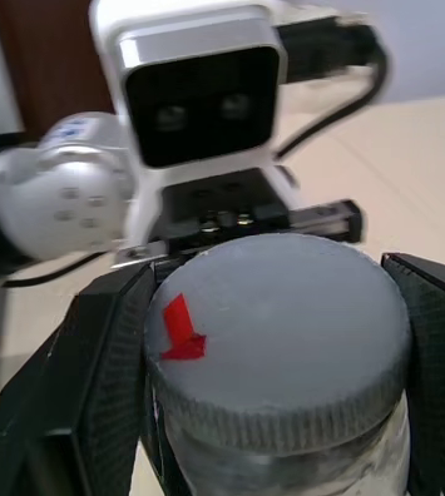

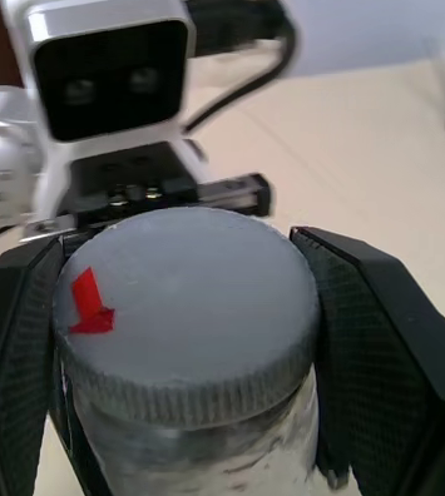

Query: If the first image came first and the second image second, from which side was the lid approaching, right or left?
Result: right
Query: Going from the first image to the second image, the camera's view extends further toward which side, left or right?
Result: right
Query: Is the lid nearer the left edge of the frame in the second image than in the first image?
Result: yes
